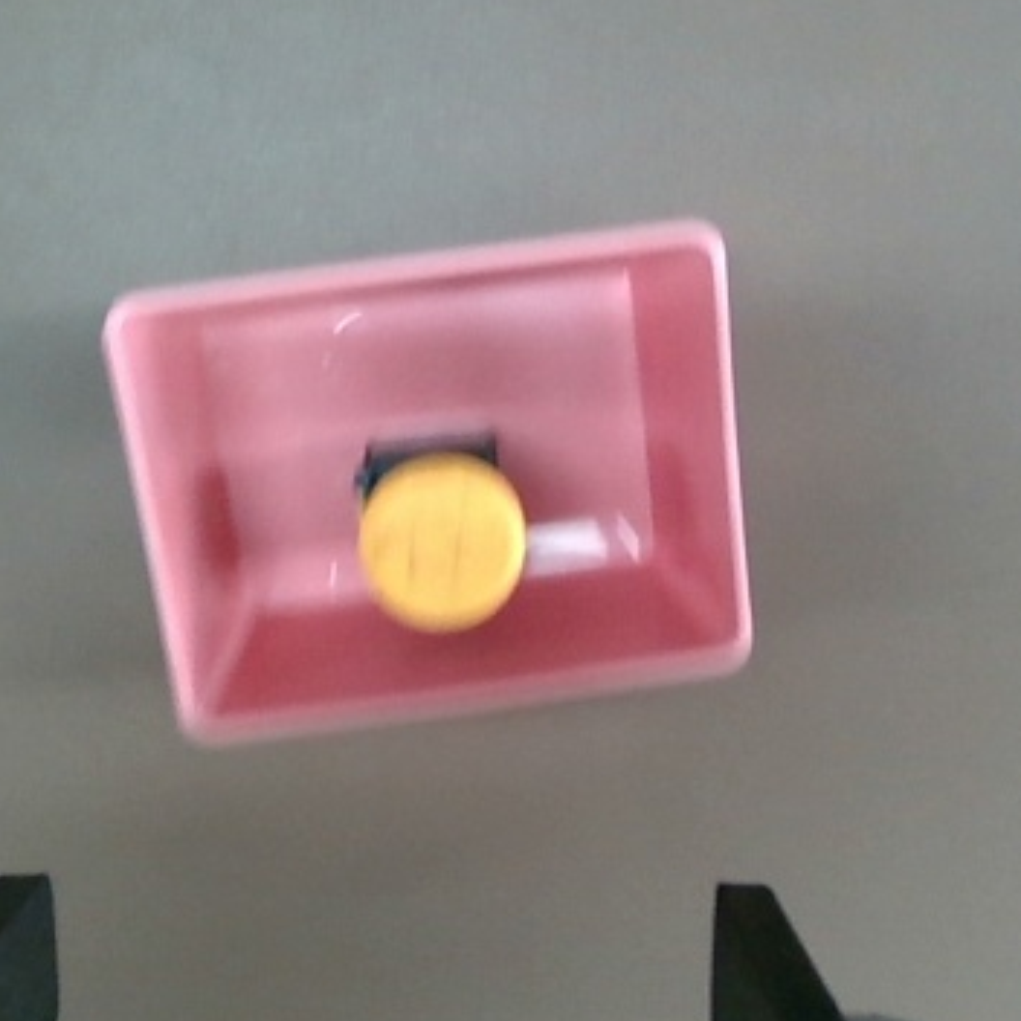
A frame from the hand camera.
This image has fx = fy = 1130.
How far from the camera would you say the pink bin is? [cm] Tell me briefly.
32.9 cm, roughly.
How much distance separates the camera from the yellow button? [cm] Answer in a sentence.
It's 25.7 cm away.
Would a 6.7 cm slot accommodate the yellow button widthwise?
yes
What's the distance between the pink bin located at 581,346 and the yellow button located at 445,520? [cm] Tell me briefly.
About 9.6 cm apart.
